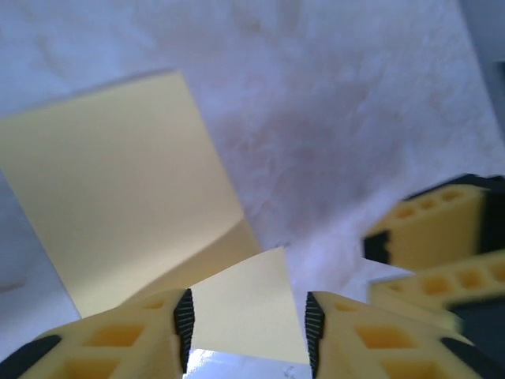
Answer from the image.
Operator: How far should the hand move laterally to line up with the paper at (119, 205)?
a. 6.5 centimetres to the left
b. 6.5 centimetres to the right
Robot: a.
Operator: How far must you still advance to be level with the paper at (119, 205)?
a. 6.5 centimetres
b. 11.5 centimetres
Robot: a.
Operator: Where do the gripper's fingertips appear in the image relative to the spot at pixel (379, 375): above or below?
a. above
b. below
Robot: a.
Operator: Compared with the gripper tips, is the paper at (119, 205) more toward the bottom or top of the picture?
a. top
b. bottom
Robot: a.
